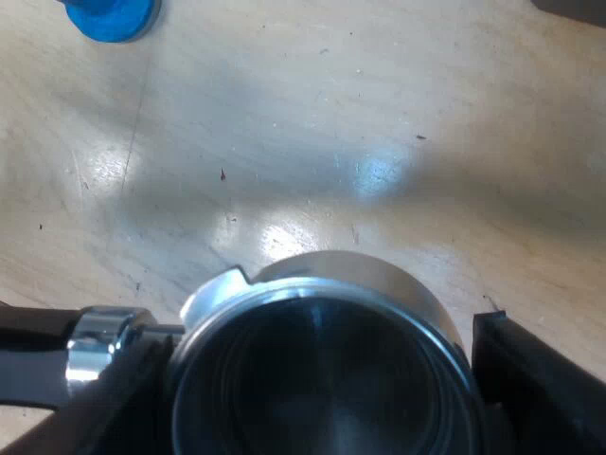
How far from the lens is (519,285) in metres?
0.275

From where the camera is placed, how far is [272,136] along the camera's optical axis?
11.50 inches

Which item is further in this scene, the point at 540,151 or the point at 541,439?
the point at 540,151

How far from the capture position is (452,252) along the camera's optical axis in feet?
0.918

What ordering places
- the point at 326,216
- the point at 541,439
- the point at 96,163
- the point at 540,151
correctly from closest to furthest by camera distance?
the point at 541,439
the point at 540,151
the point at 326,216
the point at 96,163

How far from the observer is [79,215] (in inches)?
12.87

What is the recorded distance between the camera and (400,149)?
278 millimetres

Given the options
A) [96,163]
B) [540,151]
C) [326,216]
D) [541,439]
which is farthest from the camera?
[96,163]

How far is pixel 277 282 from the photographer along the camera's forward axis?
99 mm

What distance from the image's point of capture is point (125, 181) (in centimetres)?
31.6

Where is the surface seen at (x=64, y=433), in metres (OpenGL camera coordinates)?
(-0.033, -0.027, -0.079)

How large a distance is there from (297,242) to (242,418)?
0.176 meters

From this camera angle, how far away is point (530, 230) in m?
0.269

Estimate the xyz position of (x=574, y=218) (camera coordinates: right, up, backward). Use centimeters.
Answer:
(11.9, 0.9, -26.4)

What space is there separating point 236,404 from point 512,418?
5.7 centimetres

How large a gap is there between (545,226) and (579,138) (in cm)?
4.1

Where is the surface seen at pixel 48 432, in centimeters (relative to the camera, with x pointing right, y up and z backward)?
(-3.6, -2.7, -8.0)

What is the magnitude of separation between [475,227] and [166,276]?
0.166m

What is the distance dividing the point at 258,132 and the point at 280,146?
0.53 inches

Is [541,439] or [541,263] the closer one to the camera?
[541,439]

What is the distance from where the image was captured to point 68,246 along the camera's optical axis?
13.07 inches

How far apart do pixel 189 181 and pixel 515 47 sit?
0.562ft
